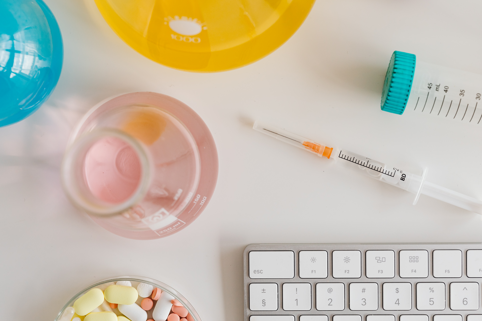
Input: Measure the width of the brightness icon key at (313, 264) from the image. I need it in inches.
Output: 0.7 inches.
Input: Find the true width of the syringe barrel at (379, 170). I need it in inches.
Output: 0.4 inches.
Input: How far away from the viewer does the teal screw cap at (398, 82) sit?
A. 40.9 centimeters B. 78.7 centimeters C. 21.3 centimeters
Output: C
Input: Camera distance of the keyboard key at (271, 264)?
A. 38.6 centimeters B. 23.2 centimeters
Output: B
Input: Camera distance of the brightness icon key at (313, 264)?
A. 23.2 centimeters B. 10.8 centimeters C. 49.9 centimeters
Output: A
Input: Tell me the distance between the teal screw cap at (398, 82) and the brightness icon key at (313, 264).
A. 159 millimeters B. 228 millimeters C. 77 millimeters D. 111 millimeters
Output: D
